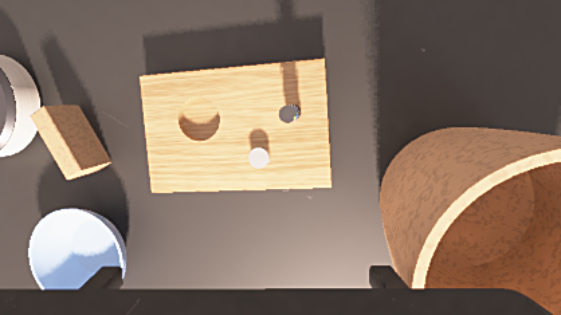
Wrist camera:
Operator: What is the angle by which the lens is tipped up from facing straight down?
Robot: 11 deg
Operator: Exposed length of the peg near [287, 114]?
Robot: 3.5 centimeters
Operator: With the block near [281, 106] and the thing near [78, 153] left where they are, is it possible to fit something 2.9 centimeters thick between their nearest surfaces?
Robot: yes
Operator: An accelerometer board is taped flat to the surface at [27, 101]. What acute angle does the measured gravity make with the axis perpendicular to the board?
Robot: 90 deg
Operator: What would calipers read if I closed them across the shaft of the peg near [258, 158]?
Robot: 1.4 centimeters
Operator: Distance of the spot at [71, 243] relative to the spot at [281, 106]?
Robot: 21.5 centimeters
